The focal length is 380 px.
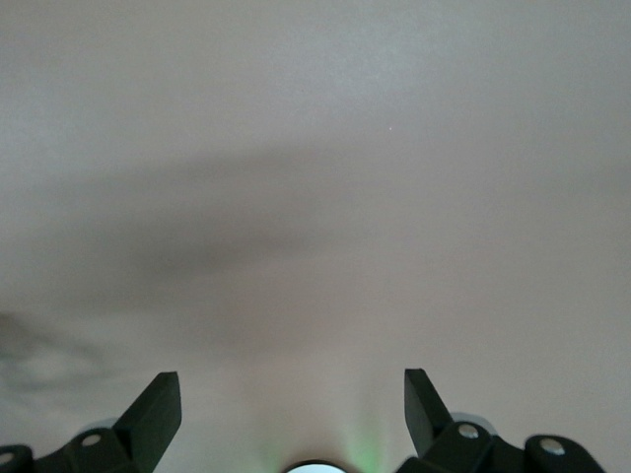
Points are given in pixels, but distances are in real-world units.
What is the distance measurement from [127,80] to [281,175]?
0.706 ft

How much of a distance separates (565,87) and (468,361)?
0.414m

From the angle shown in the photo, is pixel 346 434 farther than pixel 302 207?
Yes

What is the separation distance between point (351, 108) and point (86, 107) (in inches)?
12.81

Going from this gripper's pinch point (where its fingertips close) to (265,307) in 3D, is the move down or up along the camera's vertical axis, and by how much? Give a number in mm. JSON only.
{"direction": "down", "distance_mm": 44}

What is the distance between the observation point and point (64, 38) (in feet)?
1.434

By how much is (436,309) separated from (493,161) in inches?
8.98

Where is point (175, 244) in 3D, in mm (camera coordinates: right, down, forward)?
(-198, 9, 526)

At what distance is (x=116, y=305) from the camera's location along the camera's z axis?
0.556 meters

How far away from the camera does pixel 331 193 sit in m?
0.508

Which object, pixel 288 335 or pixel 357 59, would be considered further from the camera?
pixel 288 335

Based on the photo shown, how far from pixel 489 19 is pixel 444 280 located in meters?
0.338

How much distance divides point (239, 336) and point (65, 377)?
28.8cm

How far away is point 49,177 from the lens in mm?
490

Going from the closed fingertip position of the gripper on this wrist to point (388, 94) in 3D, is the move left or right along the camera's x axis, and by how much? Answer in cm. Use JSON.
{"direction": "right", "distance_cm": 9.8}

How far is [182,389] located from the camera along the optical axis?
61.0cm

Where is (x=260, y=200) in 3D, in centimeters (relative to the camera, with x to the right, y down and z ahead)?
(-7.6, -5.0, 50.8)

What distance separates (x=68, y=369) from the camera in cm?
59.1

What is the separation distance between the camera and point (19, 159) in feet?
1.579

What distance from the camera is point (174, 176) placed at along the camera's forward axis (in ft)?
1.622

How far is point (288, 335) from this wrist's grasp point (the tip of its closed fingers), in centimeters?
42.8

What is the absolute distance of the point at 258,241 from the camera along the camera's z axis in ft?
1.733

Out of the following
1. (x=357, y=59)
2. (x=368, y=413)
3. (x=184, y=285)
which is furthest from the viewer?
(x=368, y=413)

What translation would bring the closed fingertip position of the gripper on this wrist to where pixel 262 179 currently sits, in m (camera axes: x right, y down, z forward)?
(-0.061, -0.136, 0.335)

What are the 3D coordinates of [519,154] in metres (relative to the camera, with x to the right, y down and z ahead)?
(0.263, -0.110, 0.496)

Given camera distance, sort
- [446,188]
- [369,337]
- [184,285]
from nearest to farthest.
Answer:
[446,188] < [184,285] < [369,337]
